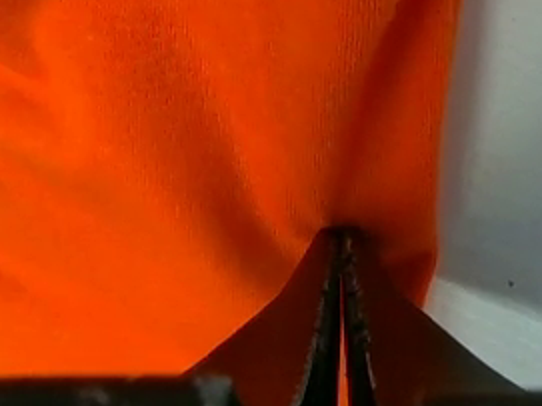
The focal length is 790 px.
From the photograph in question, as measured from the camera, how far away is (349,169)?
0.129 m

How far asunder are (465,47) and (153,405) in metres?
0.091

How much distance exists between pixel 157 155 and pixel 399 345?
0.219ft

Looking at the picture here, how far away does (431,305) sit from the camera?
6.00 inches

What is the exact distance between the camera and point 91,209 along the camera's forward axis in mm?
166

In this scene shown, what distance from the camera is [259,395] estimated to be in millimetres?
79

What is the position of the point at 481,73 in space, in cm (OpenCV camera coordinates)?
(3.2, -1.9, 11.5)

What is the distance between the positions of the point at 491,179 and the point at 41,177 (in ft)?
0.302

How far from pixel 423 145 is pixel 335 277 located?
2.5cm

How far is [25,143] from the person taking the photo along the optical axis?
16.1cm

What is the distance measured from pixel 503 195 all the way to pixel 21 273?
0.396 ft

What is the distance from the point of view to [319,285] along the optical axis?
115 mm

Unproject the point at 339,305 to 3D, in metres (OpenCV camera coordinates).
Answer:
(0.010, 0.014, 0.111)

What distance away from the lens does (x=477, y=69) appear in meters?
0.114

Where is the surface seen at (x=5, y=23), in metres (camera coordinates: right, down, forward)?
(-0.046, -0.032, 0.140)

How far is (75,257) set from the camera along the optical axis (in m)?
0.181

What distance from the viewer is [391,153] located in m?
0.126

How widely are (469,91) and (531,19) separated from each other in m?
0.016
